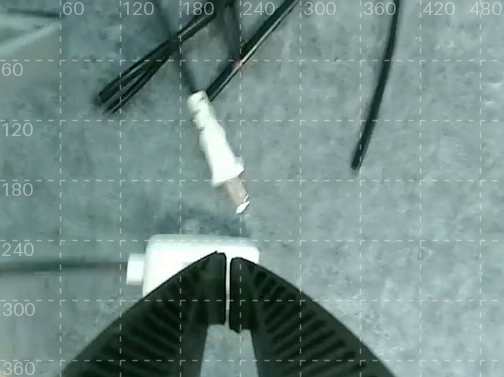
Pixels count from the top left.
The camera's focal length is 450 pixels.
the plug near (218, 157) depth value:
21.0 centimetres
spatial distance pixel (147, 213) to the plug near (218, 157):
4.4 centimetres
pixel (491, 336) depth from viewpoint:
21.5 centimetres
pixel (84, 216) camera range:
21.9 centimetres
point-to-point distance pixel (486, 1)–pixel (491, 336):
15.7 centimetres
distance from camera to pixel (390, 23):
19.8 centimetres
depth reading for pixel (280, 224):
21.4 centimetres
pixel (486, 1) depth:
19.5 centimetres
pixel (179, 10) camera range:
20.3 centimetres
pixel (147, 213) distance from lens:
21.7 centimetres
